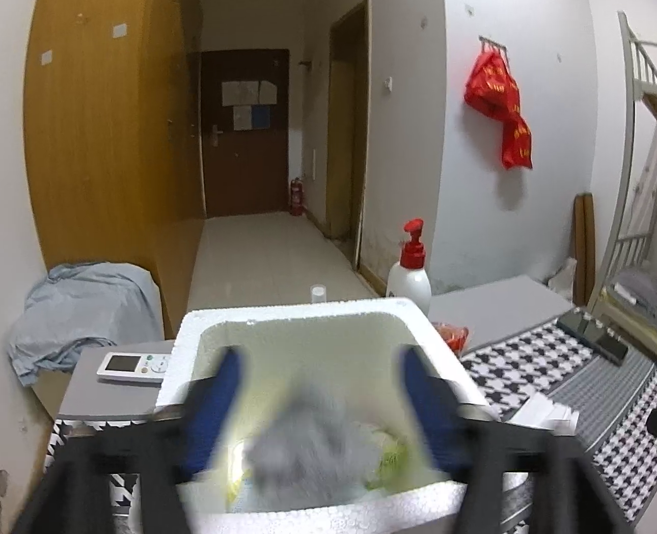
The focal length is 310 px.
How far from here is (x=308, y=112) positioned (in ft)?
10.363

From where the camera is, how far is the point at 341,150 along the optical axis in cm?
267.9

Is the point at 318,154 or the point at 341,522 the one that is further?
the point at 318,154

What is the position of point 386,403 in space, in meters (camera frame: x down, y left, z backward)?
(0.112, -0.048, -0.237)

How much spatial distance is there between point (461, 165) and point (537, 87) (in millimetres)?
797

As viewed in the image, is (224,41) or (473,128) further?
(224,41)

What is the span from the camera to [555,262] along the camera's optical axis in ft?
6.235

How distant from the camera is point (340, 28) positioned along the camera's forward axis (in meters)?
2.072

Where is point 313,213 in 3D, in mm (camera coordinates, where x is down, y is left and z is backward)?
(-572, 160, -3345)

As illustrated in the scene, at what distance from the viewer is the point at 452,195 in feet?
4.522

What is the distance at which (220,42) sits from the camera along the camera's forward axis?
2.784 metres

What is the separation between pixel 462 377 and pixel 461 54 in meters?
1.484

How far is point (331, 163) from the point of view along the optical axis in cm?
272.5

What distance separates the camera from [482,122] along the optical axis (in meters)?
1.264

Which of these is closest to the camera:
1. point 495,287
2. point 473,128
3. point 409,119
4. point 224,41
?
point 495,287

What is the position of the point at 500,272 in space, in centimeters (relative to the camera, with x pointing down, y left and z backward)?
(3.4, -104.9, -171.1)

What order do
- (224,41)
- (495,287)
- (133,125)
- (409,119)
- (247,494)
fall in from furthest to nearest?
(224,41) > (409,119) > (133,125) > (495,287) > (247,494)

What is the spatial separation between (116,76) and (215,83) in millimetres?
2602

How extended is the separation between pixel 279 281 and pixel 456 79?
5.610 ft

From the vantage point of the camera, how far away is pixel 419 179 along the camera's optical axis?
148.8 cm

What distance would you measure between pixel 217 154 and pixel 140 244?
2.565 m

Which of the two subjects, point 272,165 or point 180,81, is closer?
point 180,81

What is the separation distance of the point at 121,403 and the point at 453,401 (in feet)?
1.281
